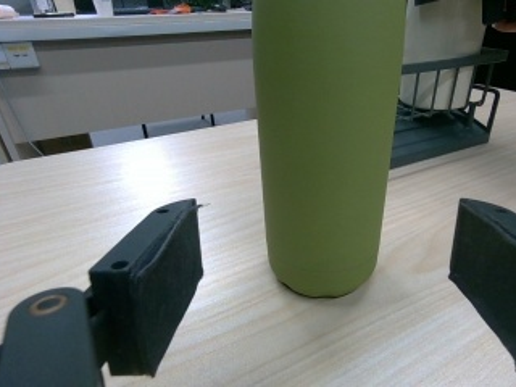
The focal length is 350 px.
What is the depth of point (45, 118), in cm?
132.1
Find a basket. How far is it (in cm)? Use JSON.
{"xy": [441, 121], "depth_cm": 42.7}
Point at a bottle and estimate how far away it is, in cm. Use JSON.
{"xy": [323, 137], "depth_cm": 16.1}
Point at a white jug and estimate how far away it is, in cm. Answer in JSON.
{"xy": [441, 49], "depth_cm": 35.2}
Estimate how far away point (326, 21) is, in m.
0.137
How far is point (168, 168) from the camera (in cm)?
38.6
